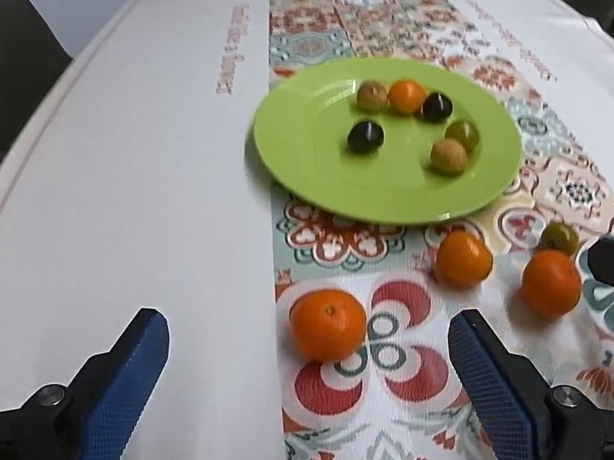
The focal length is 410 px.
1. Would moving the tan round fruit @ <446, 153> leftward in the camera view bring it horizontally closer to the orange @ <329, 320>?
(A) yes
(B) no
A
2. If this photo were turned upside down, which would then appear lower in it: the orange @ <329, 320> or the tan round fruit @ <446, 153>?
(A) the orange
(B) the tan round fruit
B
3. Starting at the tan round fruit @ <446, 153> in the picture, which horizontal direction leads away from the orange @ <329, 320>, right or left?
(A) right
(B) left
A
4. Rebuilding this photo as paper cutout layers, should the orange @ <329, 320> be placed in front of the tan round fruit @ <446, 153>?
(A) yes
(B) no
A
